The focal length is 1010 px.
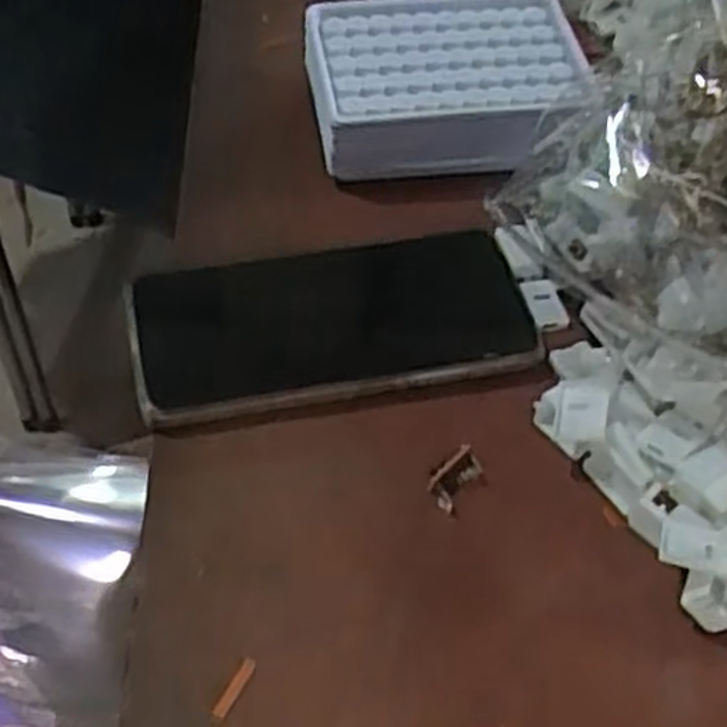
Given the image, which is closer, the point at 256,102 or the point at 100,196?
the point at 256,102

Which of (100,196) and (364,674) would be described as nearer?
(364,674)

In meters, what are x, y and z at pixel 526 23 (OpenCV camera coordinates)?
(0.085, -0.179, 0.534)

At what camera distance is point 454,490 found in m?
0.38

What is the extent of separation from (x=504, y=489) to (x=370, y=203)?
17.0cm

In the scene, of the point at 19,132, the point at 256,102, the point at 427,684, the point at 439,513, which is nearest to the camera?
the point at 427,684

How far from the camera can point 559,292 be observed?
0.45 meters

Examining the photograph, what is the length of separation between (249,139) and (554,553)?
0.26m

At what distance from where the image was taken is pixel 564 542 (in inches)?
14.86

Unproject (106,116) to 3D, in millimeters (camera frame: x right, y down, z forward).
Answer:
(-198, -190, 772)

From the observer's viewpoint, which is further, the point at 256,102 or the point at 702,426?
the point at 256,102

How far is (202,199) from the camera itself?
463mm

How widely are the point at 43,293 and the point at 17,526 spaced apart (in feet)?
2.38

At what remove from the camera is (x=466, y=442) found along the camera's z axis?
39.7cm

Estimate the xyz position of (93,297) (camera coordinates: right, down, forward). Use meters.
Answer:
(-0.390, -0.095, 1.448)

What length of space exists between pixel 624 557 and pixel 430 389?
0.10 meters

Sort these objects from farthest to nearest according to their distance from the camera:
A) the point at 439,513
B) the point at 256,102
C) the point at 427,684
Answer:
the point at 256,102 → the point at 439,513 → the point at 427,684

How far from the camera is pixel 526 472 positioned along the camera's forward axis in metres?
0.40

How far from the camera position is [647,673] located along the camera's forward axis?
0.34m

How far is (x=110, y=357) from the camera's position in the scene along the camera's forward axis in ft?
4.83

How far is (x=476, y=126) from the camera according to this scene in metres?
0.49

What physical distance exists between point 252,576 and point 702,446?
178 millimetres

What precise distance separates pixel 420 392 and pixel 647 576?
113 mm
